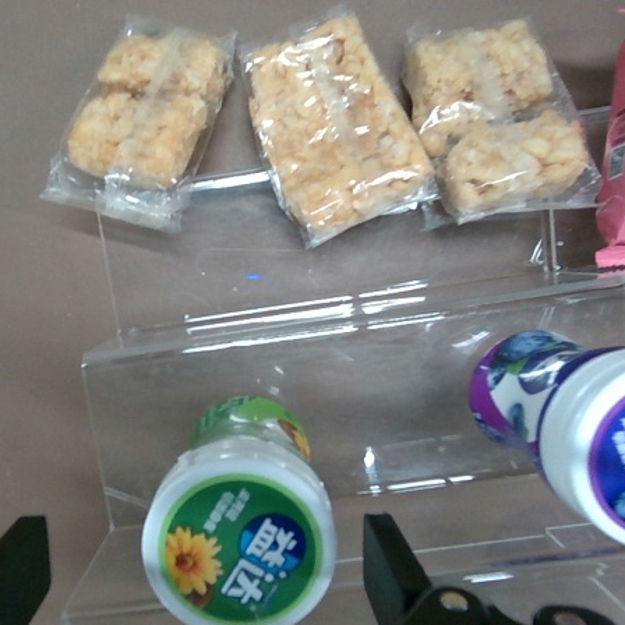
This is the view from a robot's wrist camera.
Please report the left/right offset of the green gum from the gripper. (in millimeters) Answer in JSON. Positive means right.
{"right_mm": 8}
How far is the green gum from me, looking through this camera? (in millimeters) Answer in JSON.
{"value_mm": 148}
